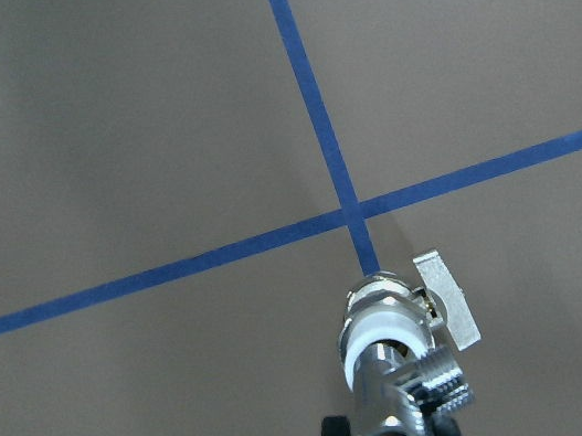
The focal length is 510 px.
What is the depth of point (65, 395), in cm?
30.5
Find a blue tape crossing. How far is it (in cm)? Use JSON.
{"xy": [349, 205], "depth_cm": 28.7}
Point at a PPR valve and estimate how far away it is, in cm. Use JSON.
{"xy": [380, 332], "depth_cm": 20.1}
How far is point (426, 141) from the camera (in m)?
0.28
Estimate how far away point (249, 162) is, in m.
0.29
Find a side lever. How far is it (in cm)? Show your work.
Pixel: (447, 299)
Endpoints: (426, 254), (472, 343)
Size in pixels = √((472 - 426)² + (343 - 254)²) = 100 px
Physical size ≈ 4.8 cm
Depth = focal length × physical size / size in pixels = 510 × 4.8 / 100 = 24.5 cm
